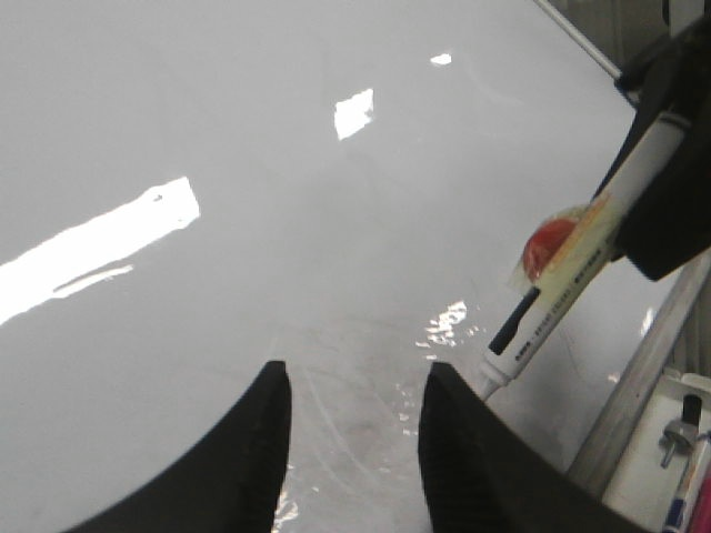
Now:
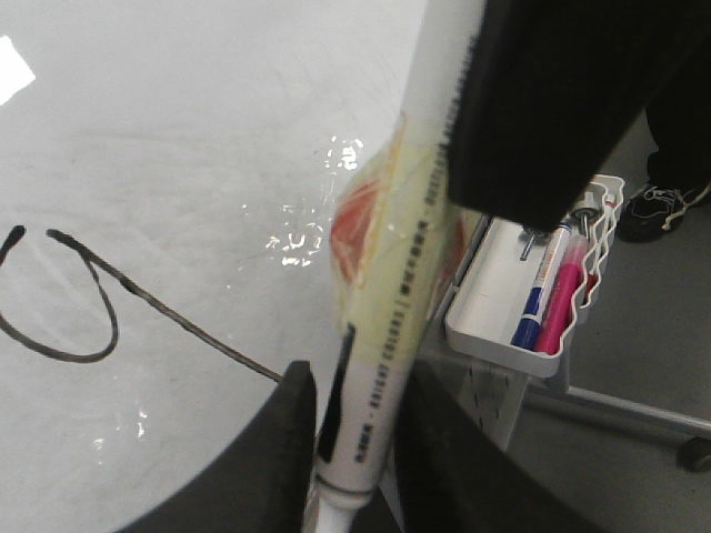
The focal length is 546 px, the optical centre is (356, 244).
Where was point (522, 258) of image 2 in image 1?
[663, 464]
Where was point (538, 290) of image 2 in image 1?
[680, 502]
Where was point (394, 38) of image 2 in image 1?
hidden
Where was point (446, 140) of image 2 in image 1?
moved
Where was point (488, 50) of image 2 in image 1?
moved
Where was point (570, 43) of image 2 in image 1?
moved
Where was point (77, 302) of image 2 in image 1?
[339, 445]
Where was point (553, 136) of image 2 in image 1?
moved
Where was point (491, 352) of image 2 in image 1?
out of view
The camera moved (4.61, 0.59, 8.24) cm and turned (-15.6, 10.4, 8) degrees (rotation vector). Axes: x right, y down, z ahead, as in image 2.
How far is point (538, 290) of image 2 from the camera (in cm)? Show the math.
In image 1: (680, 502)
Lens distortion: small
Without the rotation = (680, 502) rotated by (15.6, -10.4, -8) degrees = (558, 291)
Parallax in x = 558 - 538 = 20 px
Pixels from centre = 558 - 356 = 202 px
Depth = (focal length * move right - pixels from centre * move ahead) / parallax = (546 * 4.61 - 202 * 8.24) / 20 = (2517.06 - 1664.48) / 20 = 852.58 / 20 = 42.6 cm
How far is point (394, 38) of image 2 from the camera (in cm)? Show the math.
In image 1: hidden, so can't triangulate
Depth by eye ~ 32.2 cm
